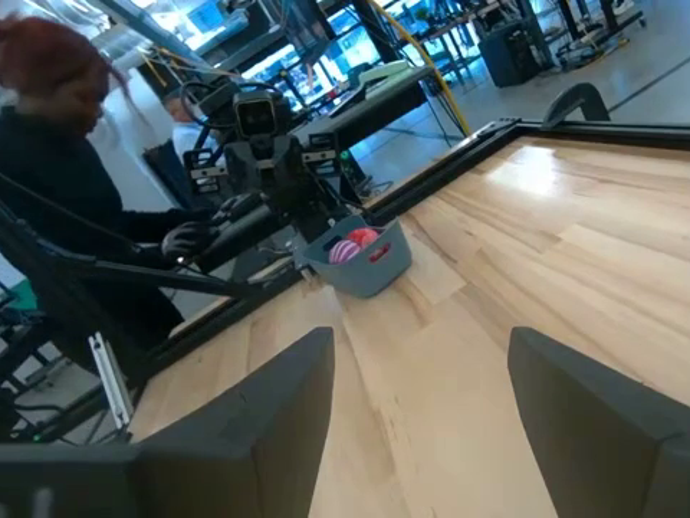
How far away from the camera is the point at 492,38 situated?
445.4cm

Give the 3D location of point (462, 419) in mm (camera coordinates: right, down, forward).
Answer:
(83, 113, 318)

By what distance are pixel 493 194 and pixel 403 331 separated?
0.863 ft

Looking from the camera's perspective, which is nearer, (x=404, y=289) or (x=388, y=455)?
(x=388, y=455)

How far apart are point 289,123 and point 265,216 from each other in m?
0.56

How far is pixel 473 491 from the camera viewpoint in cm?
26.8

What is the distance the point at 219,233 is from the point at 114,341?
0.47 m

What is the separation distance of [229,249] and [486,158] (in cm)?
67.2

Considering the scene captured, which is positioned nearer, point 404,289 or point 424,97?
point 404,289

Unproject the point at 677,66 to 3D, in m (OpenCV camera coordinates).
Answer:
(2.298, -1.327, 2.997)

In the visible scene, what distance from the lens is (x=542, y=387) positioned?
8.5 cm

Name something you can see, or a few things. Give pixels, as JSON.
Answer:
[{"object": "person", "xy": [51, 131]}]

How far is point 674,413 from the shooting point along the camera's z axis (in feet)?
0.20

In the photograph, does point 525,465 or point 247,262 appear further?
point 247,262

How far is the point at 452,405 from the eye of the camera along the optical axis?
1.096ft

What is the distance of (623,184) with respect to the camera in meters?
0.45

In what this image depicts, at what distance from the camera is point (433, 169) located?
2.602ft

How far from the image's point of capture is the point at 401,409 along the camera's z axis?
363mm
